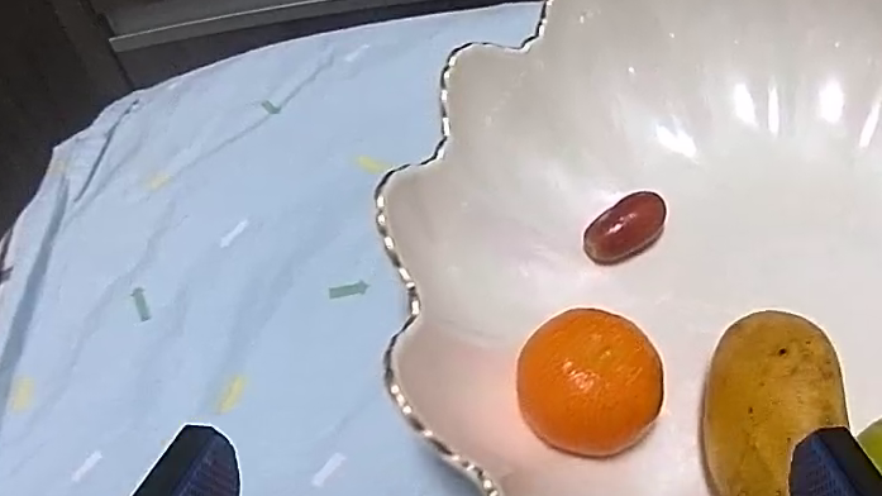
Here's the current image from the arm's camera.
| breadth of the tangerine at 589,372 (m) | 0.044 |
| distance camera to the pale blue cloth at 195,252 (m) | 0.307 |
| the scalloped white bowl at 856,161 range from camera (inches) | 12.0 |
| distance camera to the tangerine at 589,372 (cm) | 22.3 |
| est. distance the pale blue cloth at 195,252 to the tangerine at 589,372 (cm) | 17.9 |
